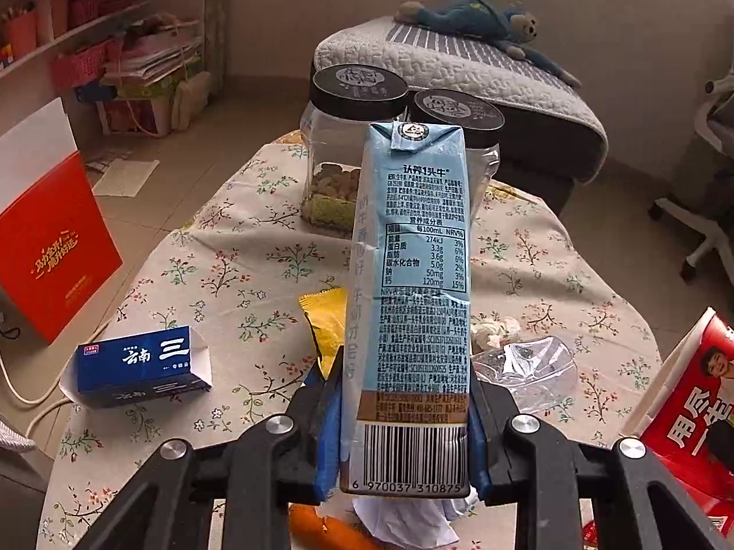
Suppose someone pokes the dark blue box at <139, 367> so it slides right in the picture; does it go toward the centre or away from the centre of the frame?

Toward the centre.

If a crop mistakenly cut the part of the dark blue box at <139, 367> out of the photo, which half was removed, left or right?

Left.

